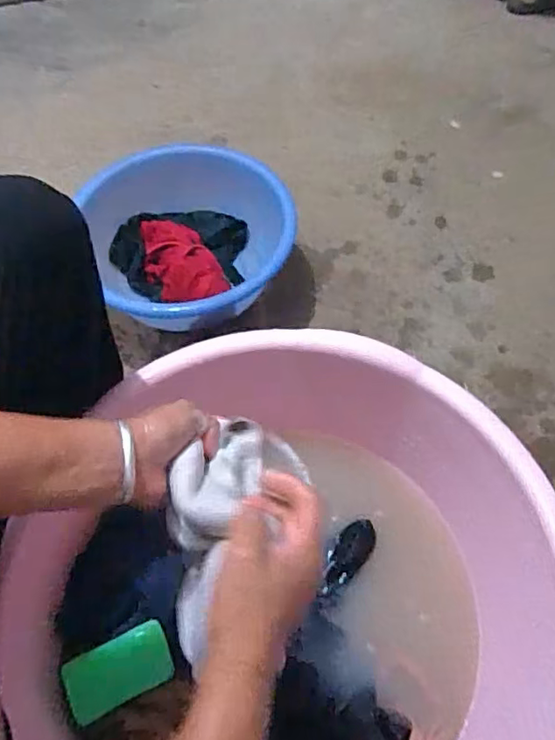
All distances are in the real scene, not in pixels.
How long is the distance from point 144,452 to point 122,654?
0.902ft

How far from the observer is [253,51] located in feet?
4.301

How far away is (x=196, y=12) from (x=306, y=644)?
143.1cm

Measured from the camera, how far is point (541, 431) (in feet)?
2.729

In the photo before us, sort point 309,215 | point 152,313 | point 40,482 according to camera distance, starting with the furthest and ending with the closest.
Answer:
point 309,215 → point 152,313 → point 40,482

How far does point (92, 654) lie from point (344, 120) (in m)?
1.096

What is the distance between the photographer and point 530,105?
119.1 centimetres

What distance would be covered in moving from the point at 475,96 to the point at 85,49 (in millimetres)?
913

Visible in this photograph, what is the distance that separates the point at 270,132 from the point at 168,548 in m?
0.900

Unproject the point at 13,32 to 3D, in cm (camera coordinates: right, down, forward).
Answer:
(-64.0, -81.8, 135.8)

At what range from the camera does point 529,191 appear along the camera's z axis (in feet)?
3.575

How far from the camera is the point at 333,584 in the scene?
0.692 metres

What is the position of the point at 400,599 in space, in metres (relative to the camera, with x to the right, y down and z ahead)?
(0.150, 0.281, 0.685)

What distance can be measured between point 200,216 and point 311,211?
20.7cm

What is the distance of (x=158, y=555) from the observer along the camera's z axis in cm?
61.6

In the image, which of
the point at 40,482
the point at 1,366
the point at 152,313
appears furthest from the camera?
the point at 152,313

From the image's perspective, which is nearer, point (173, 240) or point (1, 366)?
point (1, 366)

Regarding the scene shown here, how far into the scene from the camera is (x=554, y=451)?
811 millimetres

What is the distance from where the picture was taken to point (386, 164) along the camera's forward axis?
44.75 inches

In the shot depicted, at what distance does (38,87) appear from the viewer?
1.260 m

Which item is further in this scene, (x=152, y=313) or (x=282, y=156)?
(x=282, y=156)

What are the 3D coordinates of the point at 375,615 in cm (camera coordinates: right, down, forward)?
(11.8, 29.6, 67.5)

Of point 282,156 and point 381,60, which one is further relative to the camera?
point 381,60
